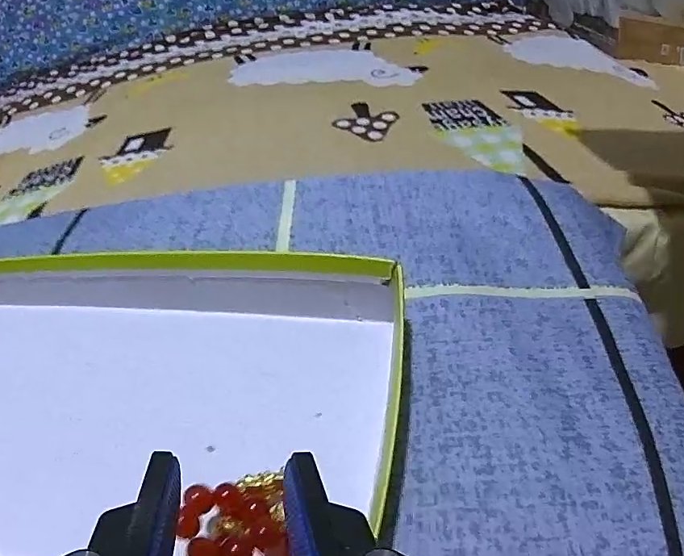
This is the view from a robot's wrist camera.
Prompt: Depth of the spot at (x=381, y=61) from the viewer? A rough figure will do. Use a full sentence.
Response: Along the camera's viewing axis, the spot at (x=381, y=61) is 84cm out.

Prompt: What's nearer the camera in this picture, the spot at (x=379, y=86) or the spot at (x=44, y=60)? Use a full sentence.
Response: In this photo, of the spot at (x=379, y=86) and the spot at (x=44, y=60), the one closer to the camera is the spot at (x=379, y=86).

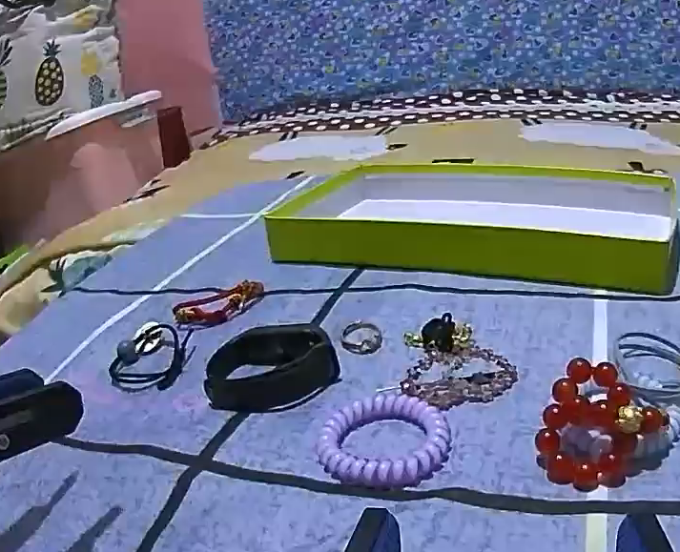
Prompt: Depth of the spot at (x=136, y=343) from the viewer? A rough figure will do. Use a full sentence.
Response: Along the camera's viewing axis, the spot at (x=136, y=343) is 34cm out.

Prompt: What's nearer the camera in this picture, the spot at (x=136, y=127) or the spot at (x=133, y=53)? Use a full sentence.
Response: In this photo, of the spot at (x=136, y=127) and the spot at (x=133, y=53), the one closer to the camera is the spot at (x=136, y=127).

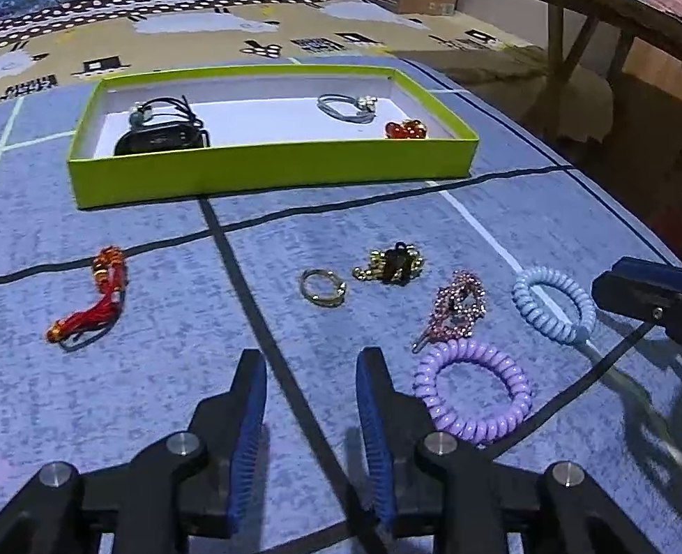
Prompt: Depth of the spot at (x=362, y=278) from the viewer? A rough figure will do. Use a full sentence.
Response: Along the camera's viewing axis, the spot at (x=362, y=278) is 22cm out.

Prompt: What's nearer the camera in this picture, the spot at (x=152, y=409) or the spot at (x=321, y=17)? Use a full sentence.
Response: In this photo, of the spot at (x=152, y=409) and the spot at (x=321, y=17), the one closer to the camera is the spot at (x=152, y=409).

